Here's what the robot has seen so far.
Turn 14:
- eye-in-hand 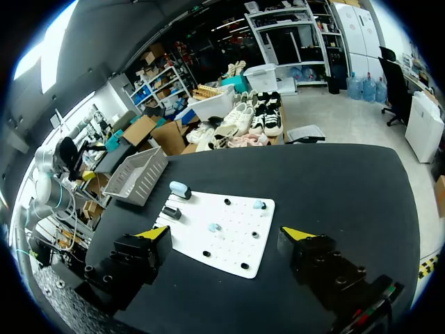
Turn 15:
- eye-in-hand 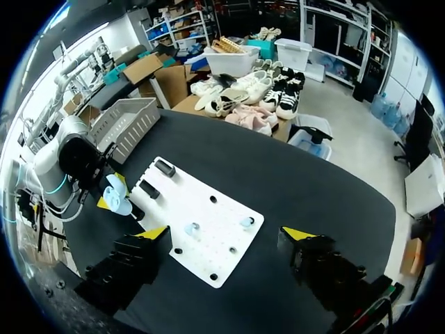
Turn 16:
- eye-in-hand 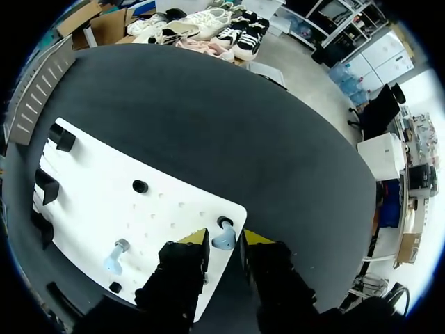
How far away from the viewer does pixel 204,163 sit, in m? about 0.141m
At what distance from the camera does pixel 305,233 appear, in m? about 0.158m
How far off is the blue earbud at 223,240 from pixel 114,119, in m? about 0.168m
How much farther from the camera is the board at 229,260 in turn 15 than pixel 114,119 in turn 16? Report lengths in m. 0.096m
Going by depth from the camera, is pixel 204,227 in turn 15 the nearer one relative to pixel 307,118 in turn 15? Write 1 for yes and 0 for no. 1
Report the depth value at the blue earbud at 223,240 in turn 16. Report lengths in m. about 0.084m
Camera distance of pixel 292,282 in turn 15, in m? about 0.188m
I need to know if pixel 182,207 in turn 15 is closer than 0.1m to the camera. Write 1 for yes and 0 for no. 0
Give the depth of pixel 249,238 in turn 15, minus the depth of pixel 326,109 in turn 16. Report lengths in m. -1.107m
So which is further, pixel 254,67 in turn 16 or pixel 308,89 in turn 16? pixel 308,89 in turn 16
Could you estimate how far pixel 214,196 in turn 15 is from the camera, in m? about 0.269m
